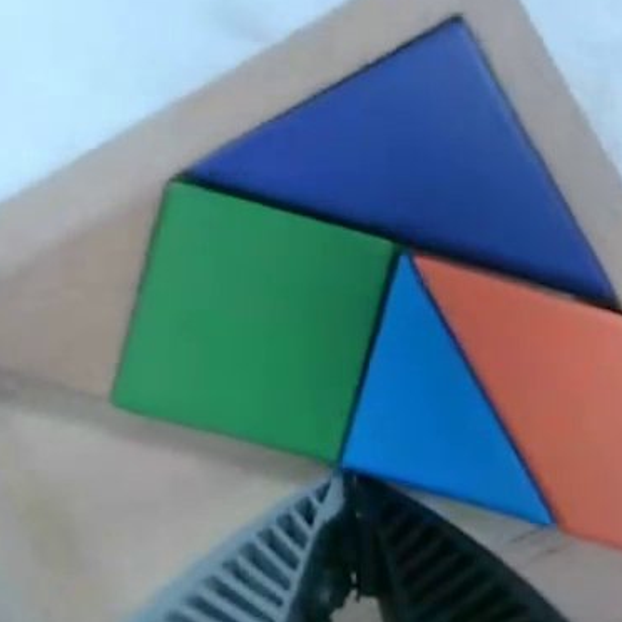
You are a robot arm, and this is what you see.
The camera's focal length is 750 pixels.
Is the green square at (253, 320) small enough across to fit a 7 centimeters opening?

yes

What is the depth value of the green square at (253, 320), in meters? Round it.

~0.12 meters

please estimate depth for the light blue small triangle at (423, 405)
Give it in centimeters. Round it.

~12 centimeters

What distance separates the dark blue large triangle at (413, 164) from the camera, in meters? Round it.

~0.12 meters

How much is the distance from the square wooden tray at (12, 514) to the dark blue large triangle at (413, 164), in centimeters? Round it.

~9 centimeters

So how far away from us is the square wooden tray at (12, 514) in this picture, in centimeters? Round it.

~12 centimeters

